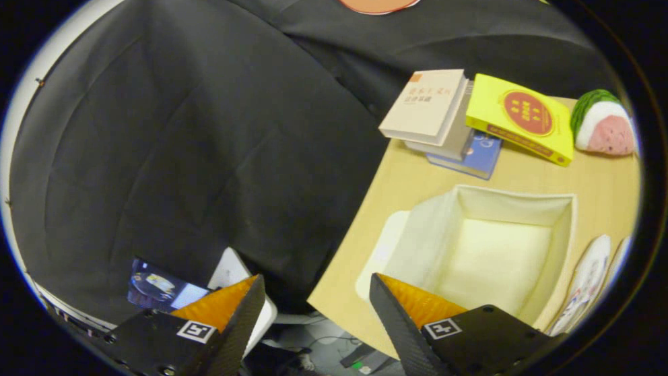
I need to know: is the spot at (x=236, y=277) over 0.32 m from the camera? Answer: yes
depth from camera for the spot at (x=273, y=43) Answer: 0.622 m
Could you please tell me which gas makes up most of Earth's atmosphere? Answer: Nitrogen
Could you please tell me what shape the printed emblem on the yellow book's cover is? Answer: Round, like an oval
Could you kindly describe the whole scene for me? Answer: A light wood table stands on the right, with a group of books, a green, white and pink item and an open cream-coloured container on it. Black fabric covers much of the left and the background, and a lit screen is visible at the lower left. Two dark gripper fingers with orange inner surfaces and black-and-white markers reach in from the bottom.
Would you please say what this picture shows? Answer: It shows a gripper's view of a light wooden table holding some books, an open pale bin and a few other items, next to black fabric.
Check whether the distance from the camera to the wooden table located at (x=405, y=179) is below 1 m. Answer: yes
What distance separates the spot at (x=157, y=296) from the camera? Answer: 0.477 m
